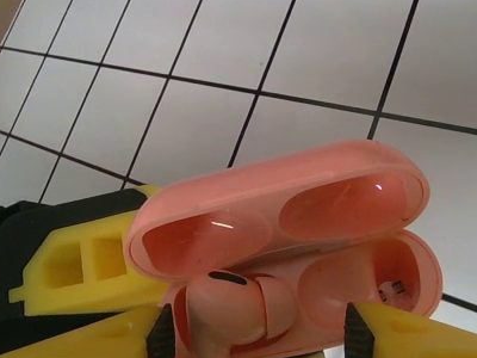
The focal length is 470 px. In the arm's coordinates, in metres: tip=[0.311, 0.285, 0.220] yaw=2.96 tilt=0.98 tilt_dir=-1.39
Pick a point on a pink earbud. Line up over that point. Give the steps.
Pink earbud: at (236, 312)
Where the gripper would land: (262, 329)
Error right in the image ≈ -0.004 m
Error up in the image ≈ 0.003 m
Image right, in the arm's axes = (cos(yaw), sin(yaw)) = (cos(2.96), sin(2.96)) = (-0.984, 0.181)
Image up, in the arm's axes = (-sin(yaw), cos(yaw)) = (-0.181, -0.984)
Move = error right * image right + error up * image up = -0.004 * (-0.984, 0.181) + 0.003 * (-0.181, -0.984) = (0.003, -0.004) m
New position = tip + move = (0.311, 0.285) + (0.003, -0.004) = (0.314, 0.281) m
Length of the move = sqrt(0.003^2 + (-0.004)^2) = 0.005 m
Lined up to begin with (within 0.02 m)? 0.005 < 0.02, so yes
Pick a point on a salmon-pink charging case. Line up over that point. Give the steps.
Salmon-pink charging case: at (344, 192)
Where the gripper would land: (262, 329)
Error right in the image ≈ 0.020 m
Error up in the image ≈ 0.025 m
Image right, in the arm's axes = (cos(yaw), sin(yaw)) = (cos(2.96), sin(2.96)) = (-0.984, 0.181)
Image up, in the arm's axes = (-sin(yaw), cos(yaw)) = (-0.181, -0.984)
Move = error right * image right + error up * image up = 0.020 * (-0.984, 0.181) + 0.025 * (-0.181, -0.984) = (-0.024, -0.021) m
New position = tip + move = (0.311, 0.285) + (-0.024, -0.021) = (0.287, 0.264) m
Length of the move = sqrt((-0.024)^2 + (-0.021)^2) = 0.032 m
Lined up to begin with (within 0.02 m)? 0.032 >= 0.02, so no
